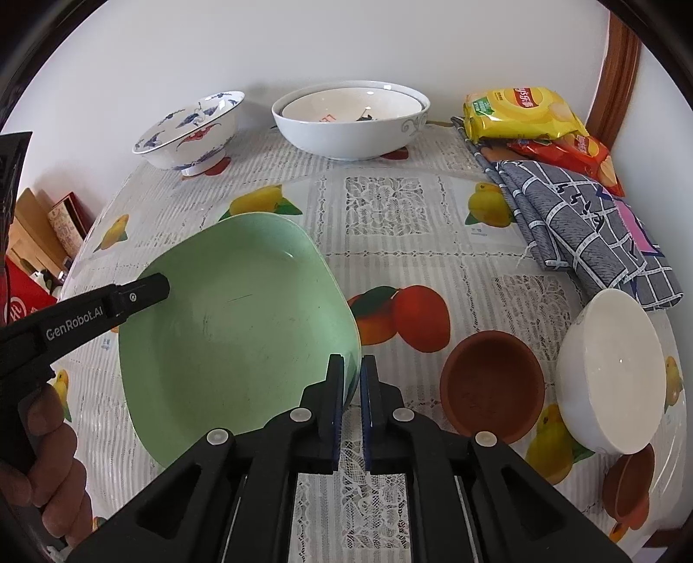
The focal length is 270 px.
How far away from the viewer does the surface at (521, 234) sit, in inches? 9.0 inches
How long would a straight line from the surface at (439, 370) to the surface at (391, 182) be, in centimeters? 19.3 centimeters
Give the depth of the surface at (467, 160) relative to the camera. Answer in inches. 11.7 inches
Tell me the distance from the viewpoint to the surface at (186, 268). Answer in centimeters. 15.4 centimeters
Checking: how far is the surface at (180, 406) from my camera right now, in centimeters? 14.4 centimeters
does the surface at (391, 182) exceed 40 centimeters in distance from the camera no
